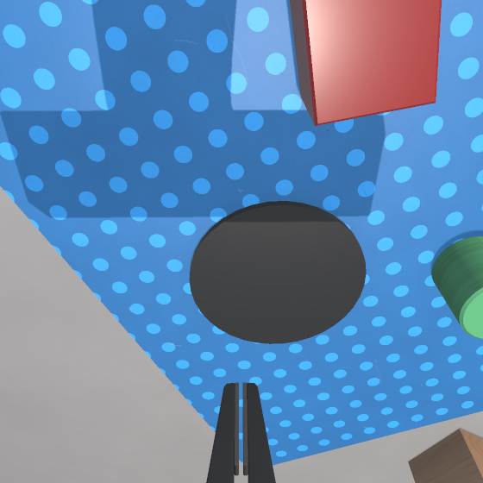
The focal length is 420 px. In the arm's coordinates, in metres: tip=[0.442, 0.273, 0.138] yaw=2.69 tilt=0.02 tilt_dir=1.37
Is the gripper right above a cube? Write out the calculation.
Cube: pixel (365, 55)
Where the gripper would land: (239, 224)
Error right in the picture ~ 0.036 m
Error up in the picture ~ 0.075 m
Picture right, in the arm's axes = (cos(yaw), sin(yaw)) = (cos(2.69), sin(2.69)) = (-0.900, 0.436)
Picture up, in the arm's axes = (-sin(yaw), cos(yaw)) = (-0.436, -0.900)
Move = error right * picture right + error up * picture up = 0.036 * (-0.900, 0.436) + 0.075 * (-0.436, -0.900) = (-0.065, -0.052) m
Goal = tip + move = (0.442, 0.273) + (-0.065, -0.052) = (0.377, 0.221) m
Length of the move = sqrt((-0.065)**2 + (-0.052)**2) = 0.083 m
Lined up (within 0.02 m)? 0.083 >= 0.02, so no
